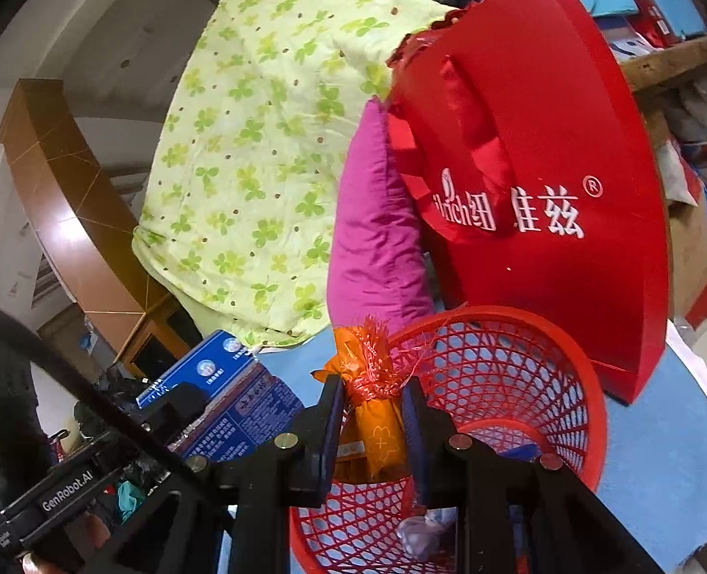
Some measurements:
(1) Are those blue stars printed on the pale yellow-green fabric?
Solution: No, the print is green clover-like leaves or flowers.
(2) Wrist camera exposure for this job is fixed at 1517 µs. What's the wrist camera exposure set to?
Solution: 1517 µs
(3) Can you tell how far the orange wrapper at (x=375, y=428) is from the camera? Reply in plain English.
Solution: The photo places the orange wrapper at (x=375, y=428) at a depth of 9.8 cm.
(4) Estimate the distance from the camera to pixel (x=401, y=266). Reply in plain English.
Solution: In this image, the depth of pixel (x=401, y=266) is roughly 36.7 cm.
(5) closest to cam between pixel (x=215, y=368) and pixel (x=354, y=314)? Reply in plain English.
Solution: The nearer to the camera, of pixel (x=215, y=368) and pixel (x=354, y=314), is pixel (x=215, y=368).
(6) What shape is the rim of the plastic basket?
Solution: Round
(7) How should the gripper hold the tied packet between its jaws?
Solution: Gently, without crushing it
(8) Need depth of pixel (x=498, y=110) from the camera. Reply in plain English.
Solution: From where the picture was taken, pixel (x=498, y=110) is about 17.9 cm away.
